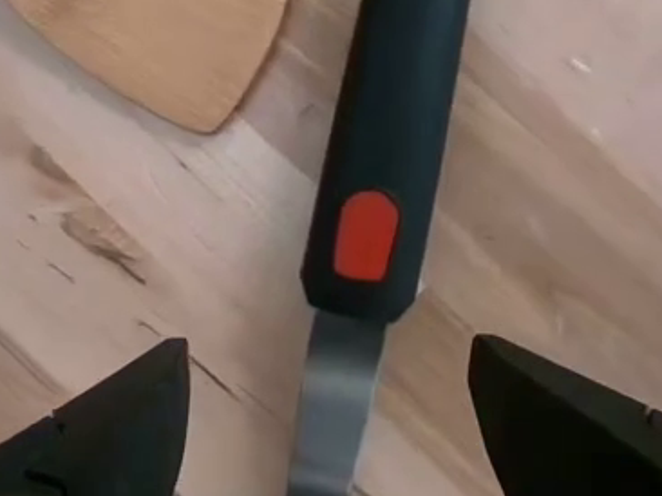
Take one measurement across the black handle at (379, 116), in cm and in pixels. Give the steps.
Real size ≈ 2.5 cm
Edge pixels: (336, 108), (446, 130)
Size in the image = √((446 − 336)² + (130 − 108)²) = 112 px
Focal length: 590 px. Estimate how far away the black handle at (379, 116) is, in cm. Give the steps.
Depth = focal length × real size ÷ size in the image = 590 × 2.5 ÷ 112 = 13.2 cm
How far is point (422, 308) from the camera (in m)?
0.147
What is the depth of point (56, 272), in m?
0.165
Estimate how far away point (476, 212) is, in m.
0.144
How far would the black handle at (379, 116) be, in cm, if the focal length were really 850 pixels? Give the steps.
Depth = focal length × real size ÷ size in the image = 850 × 2.5 ÷ 112 = 19.0 cm
